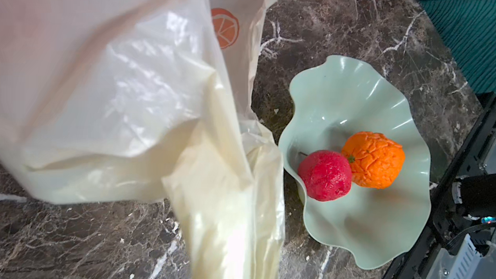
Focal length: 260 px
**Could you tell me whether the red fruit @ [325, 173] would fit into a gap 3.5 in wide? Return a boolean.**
true

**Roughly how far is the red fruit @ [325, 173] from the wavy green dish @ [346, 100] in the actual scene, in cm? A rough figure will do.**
I'd say 12 cm.

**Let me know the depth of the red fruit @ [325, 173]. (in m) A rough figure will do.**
0.28 m.

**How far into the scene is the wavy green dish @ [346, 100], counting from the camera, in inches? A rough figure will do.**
Close to 14 in.

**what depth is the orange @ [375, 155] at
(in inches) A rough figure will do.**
12 in from the camera.

